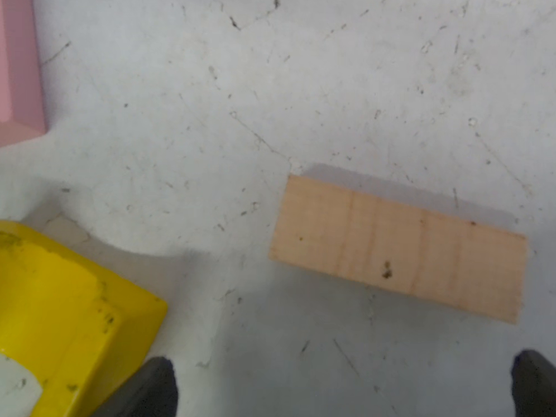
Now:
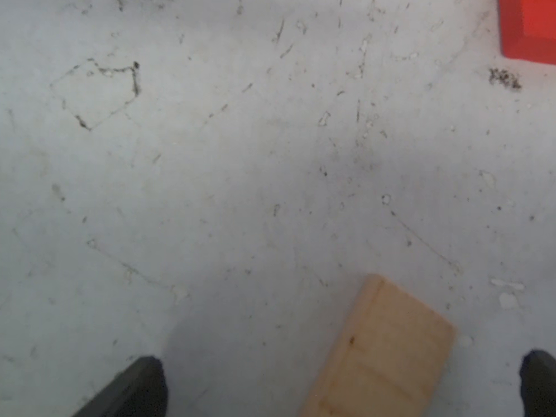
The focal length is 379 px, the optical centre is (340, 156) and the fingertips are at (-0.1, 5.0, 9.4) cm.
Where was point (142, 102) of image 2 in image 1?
[280, 13]
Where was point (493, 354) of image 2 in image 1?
[553, 270]
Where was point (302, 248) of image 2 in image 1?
[395, 148]
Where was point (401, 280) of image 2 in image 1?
[477, 190]
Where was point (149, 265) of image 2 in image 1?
[273, 139]
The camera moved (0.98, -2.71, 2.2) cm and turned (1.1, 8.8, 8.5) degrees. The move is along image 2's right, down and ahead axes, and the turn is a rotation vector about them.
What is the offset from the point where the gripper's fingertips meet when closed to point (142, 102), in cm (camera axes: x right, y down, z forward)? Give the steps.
Match in image 1: (280, 13)
Lens distortion: small, but non-square pixels can throw off triangulation
Depth by eye ≈ 11.8 cm
Right of the camera = (x - centre x) · depth / focal length = (142 - 340) · 11.8 / 379 = -6.2 cm
Down from the camera = (y - centre y) · depth / focal length = (102 - 156) · 11.8 / 379 = -1.7 cm
From the fingertips = (right, down, depth) - fingertips = (-6.2, -1.7, 11.8) - (-0.1, 5.0, 9.4) = (-6.1, -6.7, 2.4) cm
Would the fingertips close on that exact spot? no
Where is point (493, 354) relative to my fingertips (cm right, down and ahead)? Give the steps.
Match in image 1: (553, 270)
Lens distortion: small
Corrected for the turn = (553, 270) rotated by (-1.1, -8.8, -8.5) degrees = (497, 243)
Parallax in y = 243 - 354 = -111 px
Pixels from centre = 243 - 156 = 87 px
Depth = (focal length · move down - pixels from centre · move ahead) / parallax = (379 · (-2.71) - 87 · 2.2) / (-111) = (-1027.09 - 191.4) / (-111) = -1218.49 / (-111) = 11.0 cm
Right of the camera ≈ 4.5 cm
Down from the camera ≈ 5.4 cm
From the fingertips = (right, down, depth) - fingertips = (4.5, 5.4, 11.0) - (-0.1, 5.0, 9.4) = (4.6, 0.4, 1.6) cm
Would the fingertips close on that exact spot? maybe
